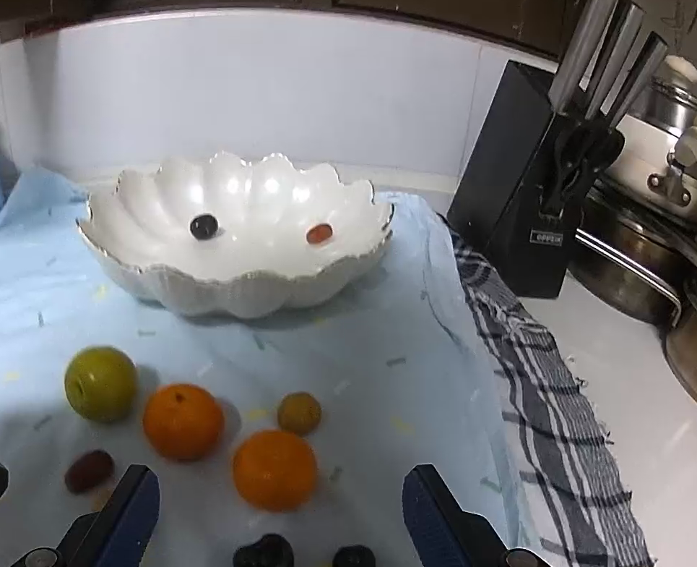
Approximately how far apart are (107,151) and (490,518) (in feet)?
1.77

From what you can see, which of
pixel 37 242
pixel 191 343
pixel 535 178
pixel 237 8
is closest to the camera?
pixel 191 343

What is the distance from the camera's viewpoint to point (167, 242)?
42.0 cm

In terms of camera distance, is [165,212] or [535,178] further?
[165,212]

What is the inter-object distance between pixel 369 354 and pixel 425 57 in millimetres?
368

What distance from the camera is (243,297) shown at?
29.1cm

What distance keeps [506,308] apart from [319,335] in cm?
19.3

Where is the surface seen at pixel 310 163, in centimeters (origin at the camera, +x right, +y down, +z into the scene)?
(-4.3, -14.9, 53.5)

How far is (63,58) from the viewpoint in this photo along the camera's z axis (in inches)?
15.58

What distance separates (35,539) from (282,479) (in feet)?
0.46

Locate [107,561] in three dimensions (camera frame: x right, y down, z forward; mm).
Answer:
(-46, 53, 65)

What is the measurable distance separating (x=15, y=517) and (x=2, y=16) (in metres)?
0.44

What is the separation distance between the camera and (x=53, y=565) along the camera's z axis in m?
0.06

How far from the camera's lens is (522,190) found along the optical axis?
1.305 ft

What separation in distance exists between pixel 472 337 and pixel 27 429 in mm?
342

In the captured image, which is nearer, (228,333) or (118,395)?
(118,395)

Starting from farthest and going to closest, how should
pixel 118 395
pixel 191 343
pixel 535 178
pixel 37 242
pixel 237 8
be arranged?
pixel 237 8
pixel 37 242
pixel 535 178
pixel 191 343
pixel 118 395

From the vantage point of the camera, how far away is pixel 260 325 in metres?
0.34

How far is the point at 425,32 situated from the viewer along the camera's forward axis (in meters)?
0.46

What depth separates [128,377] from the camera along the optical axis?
234mm

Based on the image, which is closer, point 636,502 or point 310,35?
point 636,502

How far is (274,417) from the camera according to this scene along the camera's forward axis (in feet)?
0.86

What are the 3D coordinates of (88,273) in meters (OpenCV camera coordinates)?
(-0.242, -0.017, 0.368)
